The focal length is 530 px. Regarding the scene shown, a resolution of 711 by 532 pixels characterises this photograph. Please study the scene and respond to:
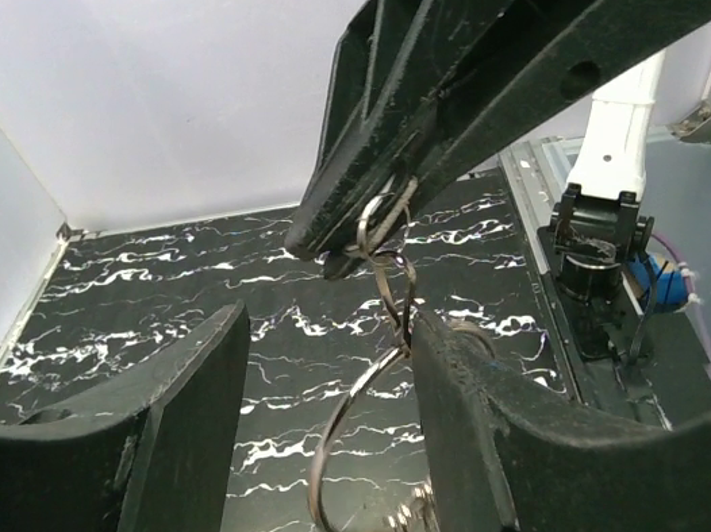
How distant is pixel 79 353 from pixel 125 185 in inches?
11.77

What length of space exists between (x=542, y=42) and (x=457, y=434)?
0.246ft

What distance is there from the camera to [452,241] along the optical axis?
0.705 metres

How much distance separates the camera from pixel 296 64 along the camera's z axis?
701 millimetres

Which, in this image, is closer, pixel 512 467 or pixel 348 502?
pixel 512 467

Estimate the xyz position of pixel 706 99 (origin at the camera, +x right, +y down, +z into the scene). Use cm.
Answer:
(48.5, -23.1, 74.1)

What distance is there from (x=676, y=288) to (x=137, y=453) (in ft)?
2.089

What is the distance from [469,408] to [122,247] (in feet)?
2.770

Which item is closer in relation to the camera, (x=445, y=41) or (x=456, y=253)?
(x=445, y=41)

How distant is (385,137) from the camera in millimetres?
123

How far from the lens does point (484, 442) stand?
0.258ft

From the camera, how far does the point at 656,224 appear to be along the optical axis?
65.7cm

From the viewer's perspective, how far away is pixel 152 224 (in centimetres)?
86.9

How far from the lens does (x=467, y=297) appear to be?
635 millimetres

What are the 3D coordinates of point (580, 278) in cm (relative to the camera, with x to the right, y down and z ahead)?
(24.0, 1.4, 57.6)

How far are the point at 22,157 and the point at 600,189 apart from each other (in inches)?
32.88

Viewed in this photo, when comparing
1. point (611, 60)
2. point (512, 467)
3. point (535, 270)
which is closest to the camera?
point (512, 467)

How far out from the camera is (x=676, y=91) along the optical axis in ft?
2.436

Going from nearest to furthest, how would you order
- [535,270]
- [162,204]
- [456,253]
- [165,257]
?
[535,270], [456,253], [165,257], [162,204]

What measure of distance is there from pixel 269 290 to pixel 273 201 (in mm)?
215

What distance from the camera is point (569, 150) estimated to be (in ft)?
2.571

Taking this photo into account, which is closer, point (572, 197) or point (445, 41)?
point (445, 41)

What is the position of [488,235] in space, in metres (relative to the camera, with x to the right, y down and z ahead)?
(0.173, -0.040, 0.699)
